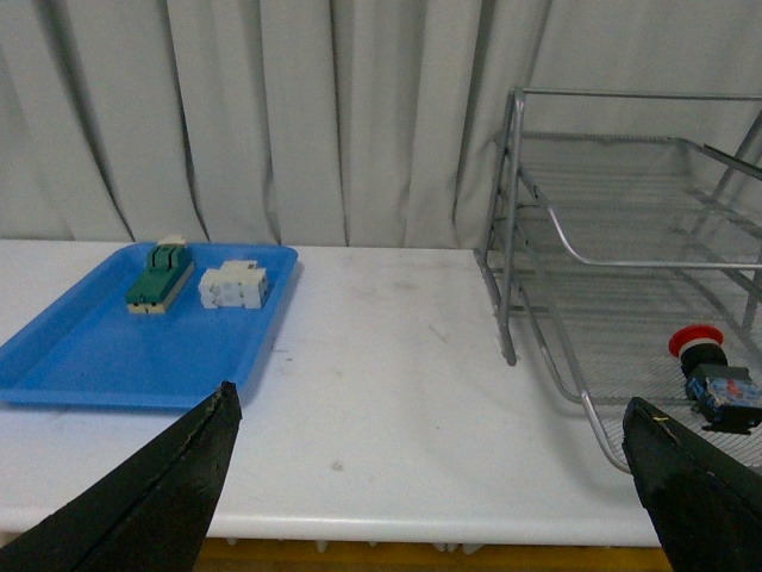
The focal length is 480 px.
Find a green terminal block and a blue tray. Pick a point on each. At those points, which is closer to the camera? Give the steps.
Green terminal block: pixel (160, 278), depth ≈ 62.1 cm
Blue tray: pixel (73, 370), depth ≈ 50.7 cm
Depths: 50.7 < 62.1
Closer to the camera: blue tray
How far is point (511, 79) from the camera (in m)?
0.612
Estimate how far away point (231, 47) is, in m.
0.591
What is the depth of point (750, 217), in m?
0.589
